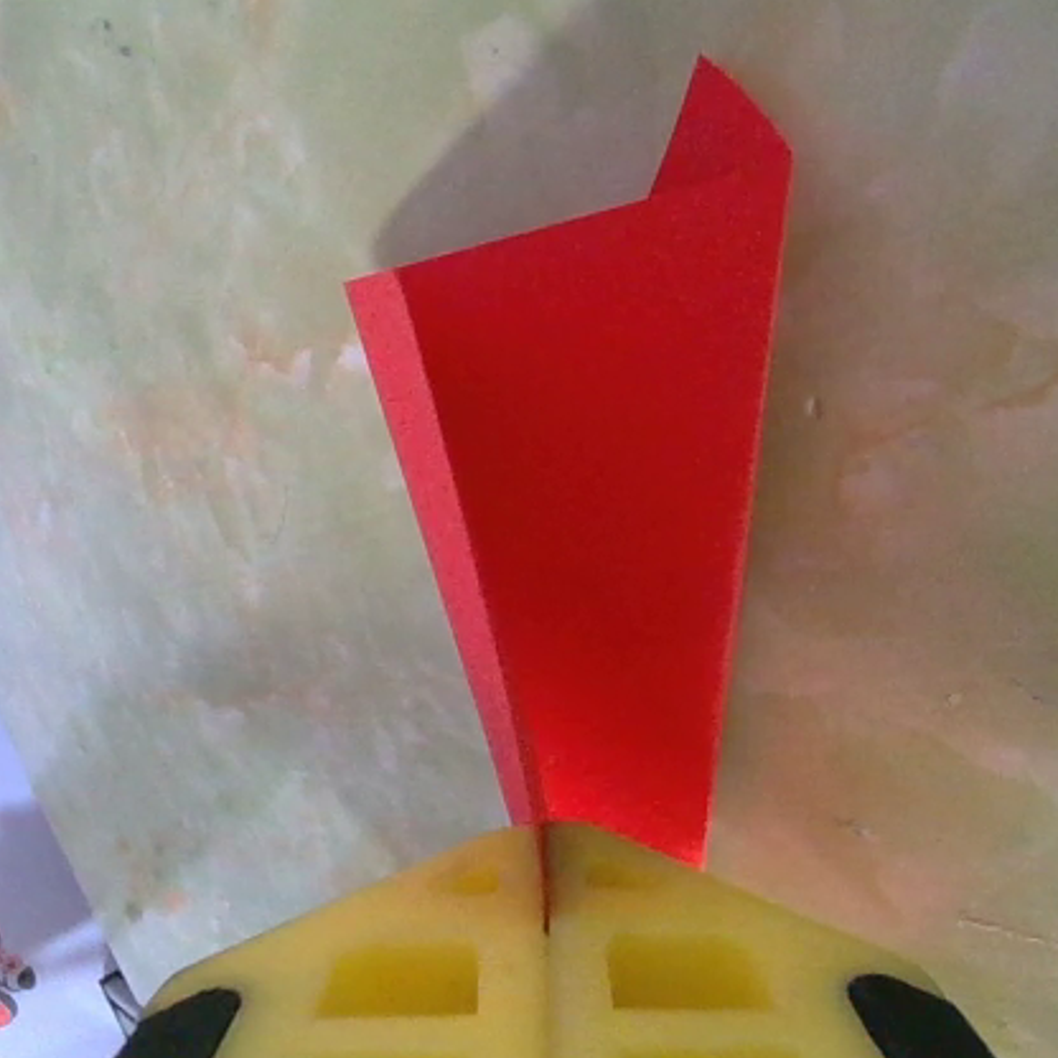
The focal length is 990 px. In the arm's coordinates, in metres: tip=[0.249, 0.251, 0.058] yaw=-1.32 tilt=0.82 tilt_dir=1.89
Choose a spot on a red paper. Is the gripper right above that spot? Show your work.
Red paper: at (573, 370)
Where the gripper would land: (818, 661)
Gap right in the image ~ -0.022 m
Gap up in the image ~ 0.038 m
Image right, in the arm's axes = (cos(yaw), sin(yaw)) = (cos(-1.32), sin(-1.32)) = (0.248, -0.969)
Image up, in the arm's axes = (-sin(yaw), cos(yaw)) = (0.969, 0.248)
Move = gap right * image right + gap up * image up = -0.022 * (0.248, -0.969) + 0.038 * (0.969, 0.248) = (0.031, 0.031) m
Target = tip + move = (0.249, 0.251) + (0.031, 0.031) = (0.280, 0.282) m
Length of the move = sqrt(0.031**2 + 0.031**2) = 0.044 m
Lined up (within 0.02 m)? 0.044 >= 0.02, so no
